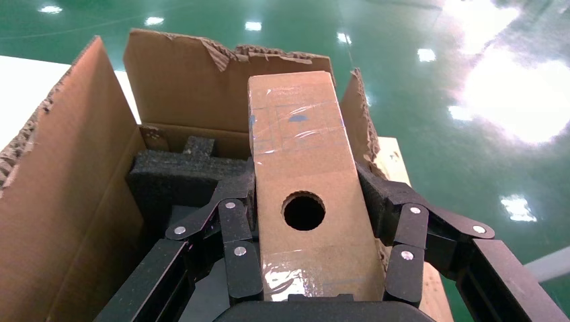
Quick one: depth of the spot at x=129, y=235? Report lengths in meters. 0.433 meters
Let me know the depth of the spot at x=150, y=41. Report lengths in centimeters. 35.6 centimeters
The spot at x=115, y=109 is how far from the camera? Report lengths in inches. 14.9 inches
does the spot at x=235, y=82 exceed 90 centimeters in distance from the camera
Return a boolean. false
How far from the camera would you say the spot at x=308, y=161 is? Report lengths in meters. 0.145 meters
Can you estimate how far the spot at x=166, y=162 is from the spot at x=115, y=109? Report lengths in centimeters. 9.6 centimeters
